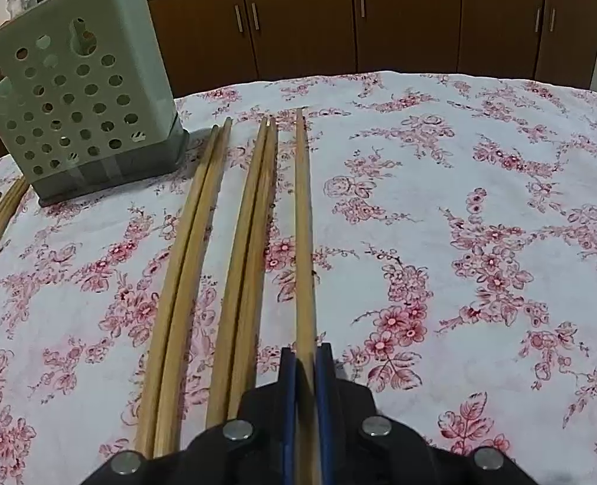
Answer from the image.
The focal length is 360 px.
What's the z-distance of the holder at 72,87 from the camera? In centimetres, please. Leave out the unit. 17.6
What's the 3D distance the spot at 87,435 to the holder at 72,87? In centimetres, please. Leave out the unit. 19.1
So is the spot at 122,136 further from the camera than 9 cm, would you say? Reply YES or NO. YES
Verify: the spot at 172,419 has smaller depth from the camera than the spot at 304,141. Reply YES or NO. YES
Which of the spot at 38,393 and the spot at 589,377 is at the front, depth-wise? spot at 589,377
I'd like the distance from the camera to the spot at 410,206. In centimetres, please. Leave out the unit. 18.3
